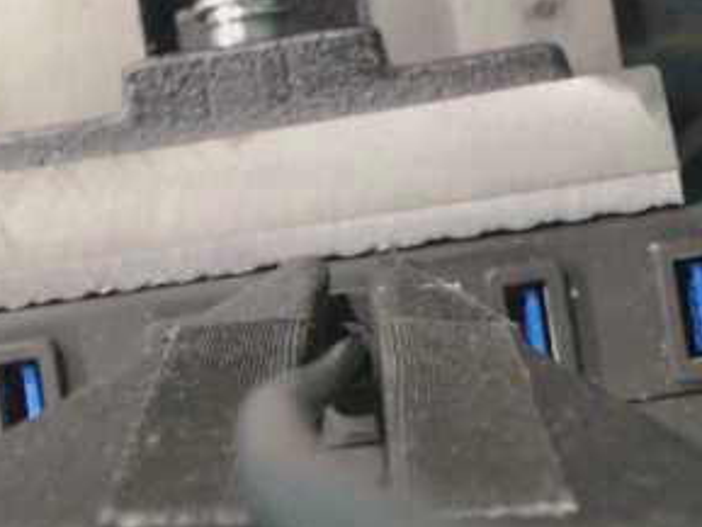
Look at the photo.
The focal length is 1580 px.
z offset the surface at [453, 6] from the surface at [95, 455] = 8.7 cm
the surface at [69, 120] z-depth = 20.4 cm
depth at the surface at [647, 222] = 18.7 cm
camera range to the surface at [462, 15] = 20.4 cm
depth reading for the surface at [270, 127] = 18.9 cm
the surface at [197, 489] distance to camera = 11.1 cm
